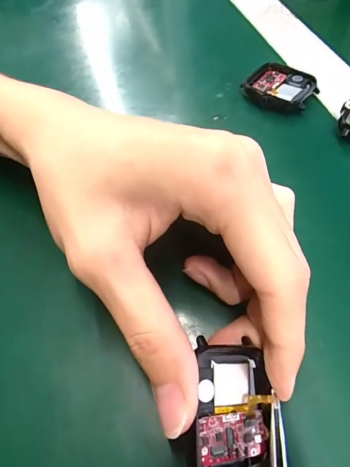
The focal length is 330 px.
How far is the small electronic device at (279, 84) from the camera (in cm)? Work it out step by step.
Endpoints: (241, 84), (304, 108)
True size ≈ 4.8 cm
Apparent size = √((304 - 241)² + (108 - 84)²) = 67 px
Depth = focal length × true size / apparent size = 330 × 4.8 / 67 = 23.6 cm
